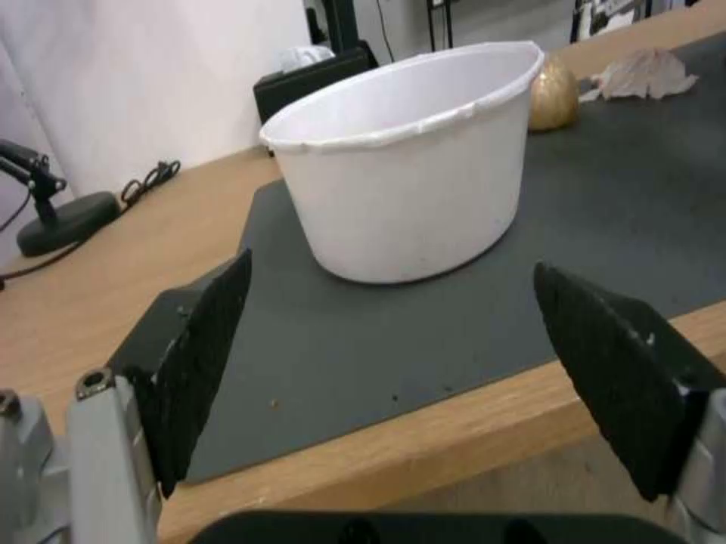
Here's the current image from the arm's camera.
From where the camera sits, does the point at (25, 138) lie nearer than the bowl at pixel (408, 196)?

nope

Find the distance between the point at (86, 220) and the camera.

57.1 cm

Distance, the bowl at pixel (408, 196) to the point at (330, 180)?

5.1 cm

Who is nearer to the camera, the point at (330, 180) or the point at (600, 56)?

the point at (330, 180)

